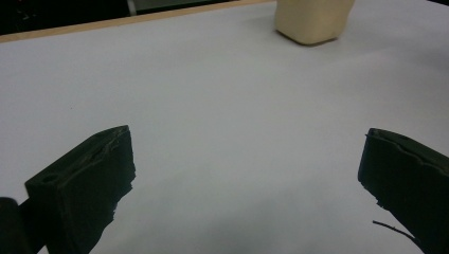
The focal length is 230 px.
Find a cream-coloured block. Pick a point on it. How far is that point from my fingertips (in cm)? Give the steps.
Where the fingertips would meet: at (244, 142), depth ~ 11.4 cm
Cream-coloured block: at (310, 19), depth ~ 29.4 cm
Forward = object depth - fingertip depth = 29.4 - 11.4 = 18.0 cm
Right of the fingertips ~ 10.1 cm
Down from the fingertips ~ -14.6 cm
Total distance = sqrt(forward**2 + right**2 + down**2) = sqrt(18.0**2 + 10.1**2 + (-14.6)**2) = 25.3 cm
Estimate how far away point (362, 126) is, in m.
0.207
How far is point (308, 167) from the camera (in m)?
0.174
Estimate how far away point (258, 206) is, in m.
0.151
